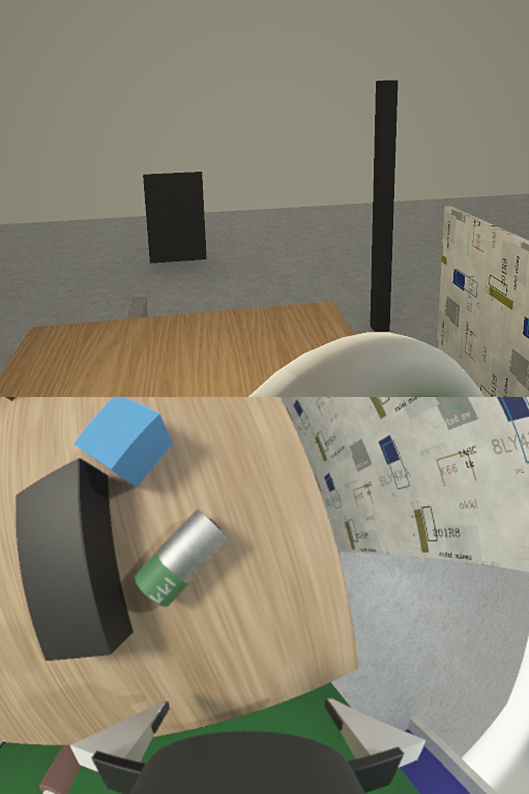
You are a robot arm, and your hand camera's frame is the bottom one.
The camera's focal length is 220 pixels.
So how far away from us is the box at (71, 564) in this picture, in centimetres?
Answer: About 8.0 cm
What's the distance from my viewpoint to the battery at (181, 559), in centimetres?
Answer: About 10.1 cm
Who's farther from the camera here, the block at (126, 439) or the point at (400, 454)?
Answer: The point at (400, 454)
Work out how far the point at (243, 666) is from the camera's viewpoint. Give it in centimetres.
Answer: About 14.6 cm
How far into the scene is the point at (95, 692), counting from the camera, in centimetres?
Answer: About 13.0 cm
